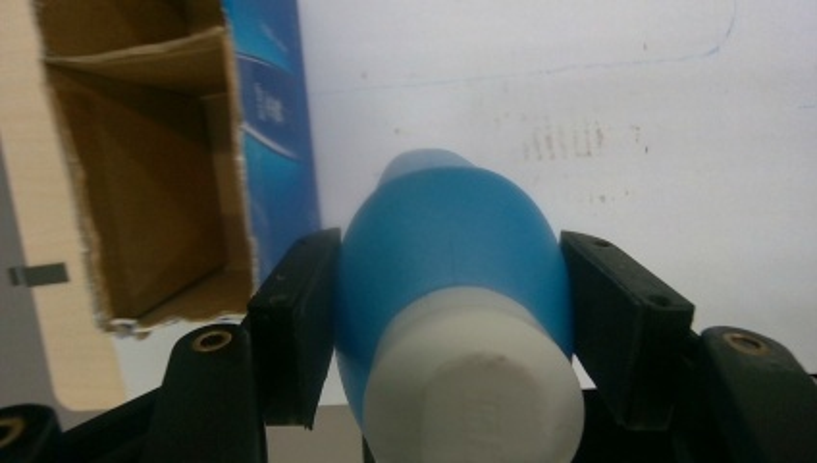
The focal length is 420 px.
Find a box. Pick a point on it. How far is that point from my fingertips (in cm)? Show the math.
Where the fingertips would meet: pixel (444, 260), depth ≈ 11.4 cm
Box: pixel (193, 178), depth ≈ 33.9 cm
Forward = object depth - fingertip depth = 33.9 - 11.4 = 22.5 cm
Right of the fingertips ≈ -18.5 cm
Down from the fingertips ≈ -5.1 cm
Distance = √(forward² + right² + down²) = √(22.5² + (-18.5)² + (-5.1)²) = 29.6 cm
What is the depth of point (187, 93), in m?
0.34
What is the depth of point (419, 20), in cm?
35.6
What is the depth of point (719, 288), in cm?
37.5
